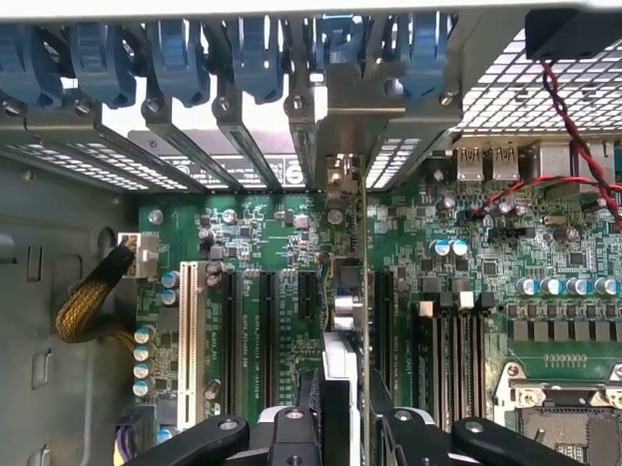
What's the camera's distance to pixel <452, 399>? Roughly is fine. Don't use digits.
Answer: Two hundred four millimetres
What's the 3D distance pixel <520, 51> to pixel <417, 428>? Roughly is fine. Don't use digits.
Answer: One hundred seven millimetres
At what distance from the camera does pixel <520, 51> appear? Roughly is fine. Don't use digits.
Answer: One hundred eleven millimetres
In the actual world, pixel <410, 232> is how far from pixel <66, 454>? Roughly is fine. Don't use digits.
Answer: One hundred ninety-four millimetres
